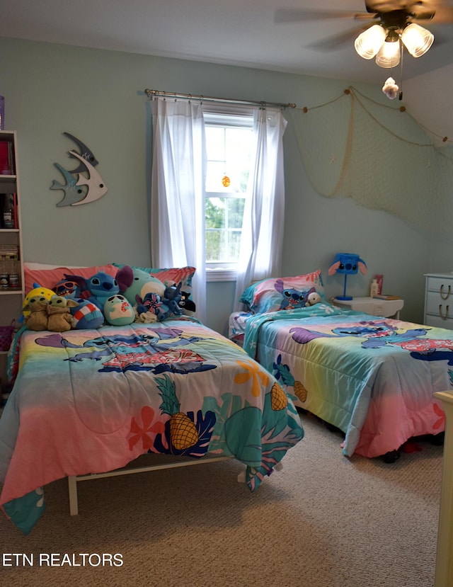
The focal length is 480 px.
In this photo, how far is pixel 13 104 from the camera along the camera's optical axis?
3.36 metres

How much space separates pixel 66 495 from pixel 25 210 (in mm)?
2122

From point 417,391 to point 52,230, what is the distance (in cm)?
267

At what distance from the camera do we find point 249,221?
401 cm

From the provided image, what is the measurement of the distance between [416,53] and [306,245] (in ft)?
6.32

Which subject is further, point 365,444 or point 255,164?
point 255,164

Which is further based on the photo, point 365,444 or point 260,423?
point 365,444

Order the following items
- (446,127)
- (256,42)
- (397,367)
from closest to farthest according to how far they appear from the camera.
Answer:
(397,367)
(256,42)
(446,127)

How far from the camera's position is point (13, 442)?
1.77m

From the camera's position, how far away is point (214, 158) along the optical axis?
402 centimetres

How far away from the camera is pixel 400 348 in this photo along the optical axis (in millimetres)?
2643

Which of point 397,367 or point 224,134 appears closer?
point 397,367

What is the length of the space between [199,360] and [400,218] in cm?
327

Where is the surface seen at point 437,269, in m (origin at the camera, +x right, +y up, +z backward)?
(2.11, 0.24, -4.83)

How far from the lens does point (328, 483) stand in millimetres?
2262

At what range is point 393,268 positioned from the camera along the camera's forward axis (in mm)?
4766

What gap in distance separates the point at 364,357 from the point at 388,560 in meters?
1.07

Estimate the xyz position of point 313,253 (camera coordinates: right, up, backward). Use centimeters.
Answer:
(80, 36, -441)

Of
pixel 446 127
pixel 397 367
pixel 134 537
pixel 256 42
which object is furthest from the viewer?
pixel 446 127

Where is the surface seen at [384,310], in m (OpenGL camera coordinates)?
(1.40, -0.15, -4.27)

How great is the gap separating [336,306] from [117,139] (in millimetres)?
2193

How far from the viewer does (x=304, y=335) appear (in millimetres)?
3061

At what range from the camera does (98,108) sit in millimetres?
3584
